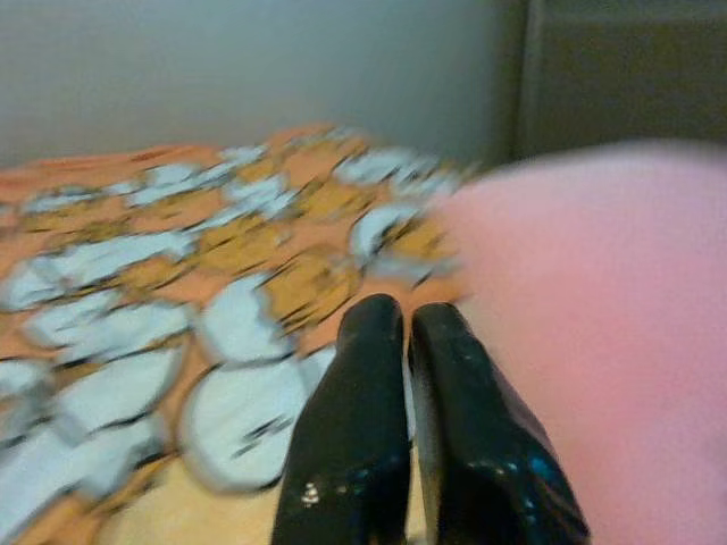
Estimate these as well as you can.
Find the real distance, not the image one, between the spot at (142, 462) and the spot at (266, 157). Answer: 700 mm
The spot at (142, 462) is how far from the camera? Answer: 324 mm
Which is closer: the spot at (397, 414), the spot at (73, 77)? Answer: The spot at (397, 414)
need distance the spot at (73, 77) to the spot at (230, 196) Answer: 460 mm
